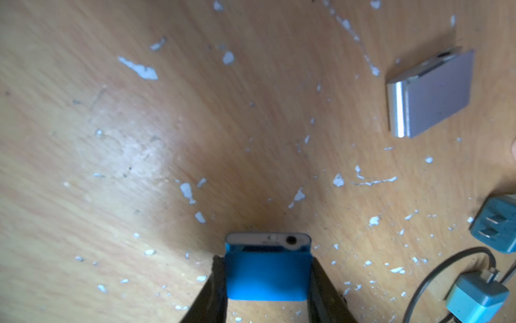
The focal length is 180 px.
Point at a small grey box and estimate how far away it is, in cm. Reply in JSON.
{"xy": [429, 92], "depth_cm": 8.8}
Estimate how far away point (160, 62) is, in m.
0.066
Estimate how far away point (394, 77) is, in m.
0.092
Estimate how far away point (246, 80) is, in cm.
7.5
